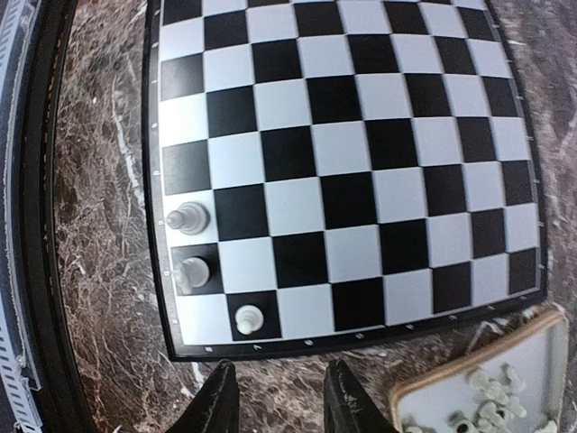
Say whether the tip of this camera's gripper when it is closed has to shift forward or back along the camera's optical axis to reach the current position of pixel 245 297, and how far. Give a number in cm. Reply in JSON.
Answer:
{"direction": "forward", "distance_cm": 8.6}

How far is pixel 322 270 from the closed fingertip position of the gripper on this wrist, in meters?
0.09

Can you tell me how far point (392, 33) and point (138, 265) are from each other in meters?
0.24

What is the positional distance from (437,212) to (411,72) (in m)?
0.09

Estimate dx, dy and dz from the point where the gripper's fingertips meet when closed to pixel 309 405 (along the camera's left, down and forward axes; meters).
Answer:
(-0.021, 0.084, 0.100)

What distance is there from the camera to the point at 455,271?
0.570ft

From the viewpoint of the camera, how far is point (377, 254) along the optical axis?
0.18m

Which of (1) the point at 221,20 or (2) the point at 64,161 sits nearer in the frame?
(1) the point at 221,20

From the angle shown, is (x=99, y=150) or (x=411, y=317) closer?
(x=411, y=317)

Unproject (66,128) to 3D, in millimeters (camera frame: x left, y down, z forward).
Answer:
(174, -72, 204)

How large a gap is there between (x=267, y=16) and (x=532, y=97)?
22.4 cm

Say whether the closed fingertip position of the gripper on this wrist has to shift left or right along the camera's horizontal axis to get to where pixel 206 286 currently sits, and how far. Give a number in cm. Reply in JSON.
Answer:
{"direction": "left", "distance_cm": 4.5}

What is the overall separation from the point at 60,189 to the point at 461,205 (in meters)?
0.29

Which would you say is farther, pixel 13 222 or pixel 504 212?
pixel 13 222

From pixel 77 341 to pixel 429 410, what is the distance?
0.29 m

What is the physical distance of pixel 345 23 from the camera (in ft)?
0.58

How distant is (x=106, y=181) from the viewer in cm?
20.1

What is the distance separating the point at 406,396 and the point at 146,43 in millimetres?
321

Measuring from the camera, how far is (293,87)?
179 millimetres

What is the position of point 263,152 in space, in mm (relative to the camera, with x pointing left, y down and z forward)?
(10, -38, 179)

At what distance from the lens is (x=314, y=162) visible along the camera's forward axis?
0.18 m

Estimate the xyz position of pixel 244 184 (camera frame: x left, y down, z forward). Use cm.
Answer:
(2.1, -1.9, 18.0)

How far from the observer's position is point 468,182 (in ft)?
0.57

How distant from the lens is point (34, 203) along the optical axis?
0.20m

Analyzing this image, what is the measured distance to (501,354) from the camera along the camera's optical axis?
18.6cm
